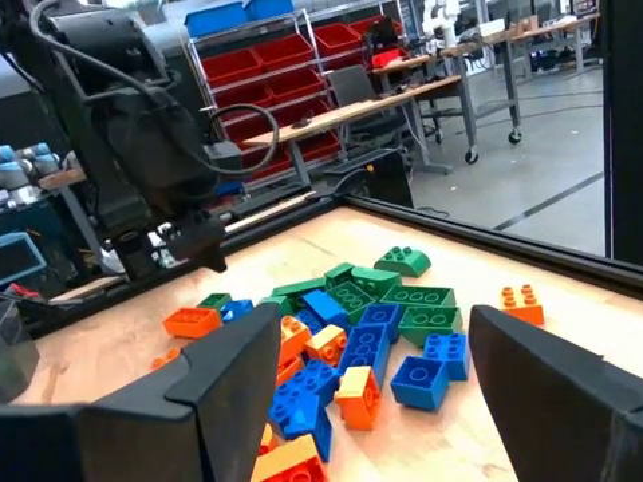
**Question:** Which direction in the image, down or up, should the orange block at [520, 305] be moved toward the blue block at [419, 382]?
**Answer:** down

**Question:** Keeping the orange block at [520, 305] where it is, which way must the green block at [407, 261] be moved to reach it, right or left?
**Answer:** right

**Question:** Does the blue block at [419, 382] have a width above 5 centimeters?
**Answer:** nope

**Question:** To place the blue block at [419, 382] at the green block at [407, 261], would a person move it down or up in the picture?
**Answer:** up

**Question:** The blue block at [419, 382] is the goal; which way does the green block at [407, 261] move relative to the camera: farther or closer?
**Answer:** closer

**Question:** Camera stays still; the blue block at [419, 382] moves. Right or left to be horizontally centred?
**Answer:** left

